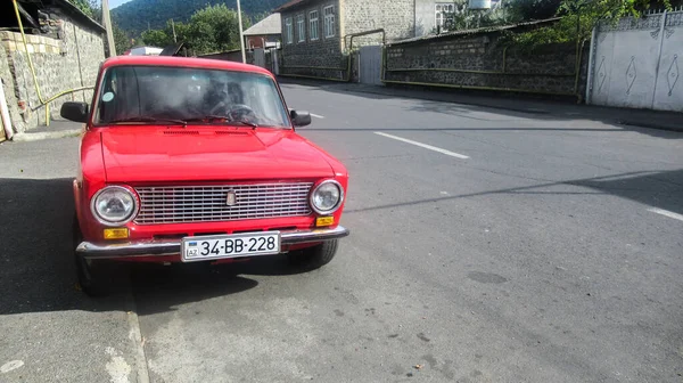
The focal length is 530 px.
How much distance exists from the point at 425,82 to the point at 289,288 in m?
21.8

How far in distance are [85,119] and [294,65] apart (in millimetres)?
39592

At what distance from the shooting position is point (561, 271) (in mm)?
4168

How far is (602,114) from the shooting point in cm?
1402

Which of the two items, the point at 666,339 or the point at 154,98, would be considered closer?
the point at 666,339

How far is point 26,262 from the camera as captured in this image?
4199mm

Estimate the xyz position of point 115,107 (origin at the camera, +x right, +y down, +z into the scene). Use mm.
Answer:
(-1817, -673, 4281)

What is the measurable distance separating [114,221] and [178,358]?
0.89 m

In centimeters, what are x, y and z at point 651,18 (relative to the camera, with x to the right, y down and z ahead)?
(831, -462, 1426)

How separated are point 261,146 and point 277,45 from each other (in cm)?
5727

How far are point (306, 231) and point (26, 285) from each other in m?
2.05

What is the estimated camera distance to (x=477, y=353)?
3053mm

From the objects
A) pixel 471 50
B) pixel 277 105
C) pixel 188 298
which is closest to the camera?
pixel 188 298

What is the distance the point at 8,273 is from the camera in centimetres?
399

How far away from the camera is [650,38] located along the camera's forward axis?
14.2 meters

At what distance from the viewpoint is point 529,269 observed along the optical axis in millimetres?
4227

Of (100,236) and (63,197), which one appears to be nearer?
(100,236)

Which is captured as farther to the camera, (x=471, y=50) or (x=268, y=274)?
(x=471, y=50)

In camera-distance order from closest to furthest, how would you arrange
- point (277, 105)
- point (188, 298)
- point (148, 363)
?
point (148, 363)
point (188, 298)
point (277, 105)

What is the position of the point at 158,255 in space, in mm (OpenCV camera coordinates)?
(-1115, 392, 3248)

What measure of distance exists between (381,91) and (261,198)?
851 inches

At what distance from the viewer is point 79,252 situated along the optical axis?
313 cm

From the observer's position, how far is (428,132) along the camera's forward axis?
37.2 ft
